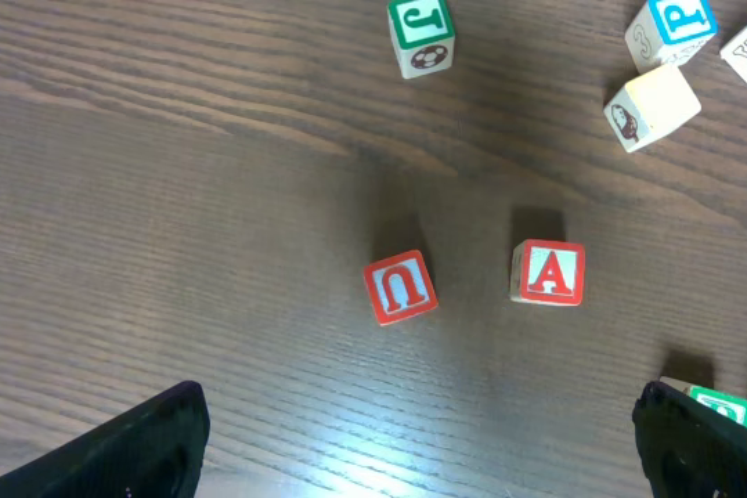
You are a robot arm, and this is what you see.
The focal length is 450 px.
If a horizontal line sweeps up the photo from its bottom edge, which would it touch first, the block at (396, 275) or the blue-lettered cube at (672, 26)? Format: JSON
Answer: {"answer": "the block"}
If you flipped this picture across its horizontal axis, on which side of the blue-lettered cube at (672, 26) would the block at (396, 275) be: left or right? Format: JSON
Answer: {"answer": "left"}
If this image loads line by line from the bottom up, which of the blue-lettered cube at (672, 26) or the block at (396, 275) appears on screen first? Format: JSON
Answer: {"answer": "the block"}
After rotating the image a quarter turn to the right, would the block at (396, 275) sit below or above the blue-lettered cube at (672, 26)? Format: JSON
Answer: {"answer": "above"}
